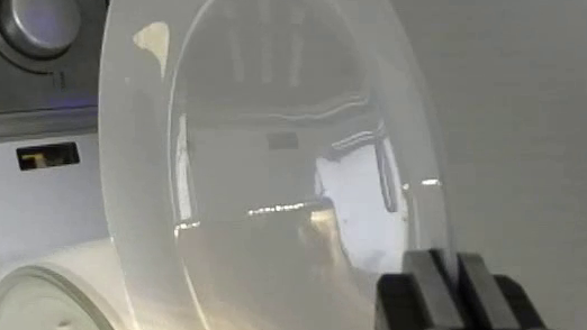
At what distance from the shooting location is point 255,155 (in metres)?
0.24

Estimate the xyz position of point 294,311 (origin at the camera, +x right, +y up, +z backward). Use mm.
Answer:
(0, -46, -238)

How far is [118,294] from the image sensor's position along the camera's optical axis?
1.292 feet

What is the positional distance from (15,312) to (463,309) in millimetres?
397

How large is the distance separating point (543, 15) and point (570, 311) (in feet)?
0.32

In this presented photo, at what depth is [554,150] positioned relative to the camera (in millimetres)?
250

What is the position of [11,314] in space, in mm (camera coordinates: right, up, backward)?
(-179, -96, -485)

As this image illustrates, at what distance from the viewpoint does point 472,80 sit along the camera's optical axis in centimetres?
27.0

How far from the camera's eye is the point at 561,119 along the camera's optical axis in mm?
248

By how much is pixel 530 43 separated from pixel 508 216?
5.9 cm

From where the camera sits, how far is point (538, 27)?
9.84 inches

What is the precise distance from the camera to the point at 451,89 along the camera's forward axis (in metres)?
0.28

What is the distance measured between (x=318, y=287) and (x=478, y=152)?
82mm

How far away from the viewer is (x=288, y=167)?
9.26 inches

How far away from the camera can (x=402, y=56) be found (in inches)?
7.10

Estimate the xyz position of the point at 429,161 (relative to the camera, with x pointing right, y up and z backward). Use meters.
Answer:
(0.031, 0.001, -0.176)
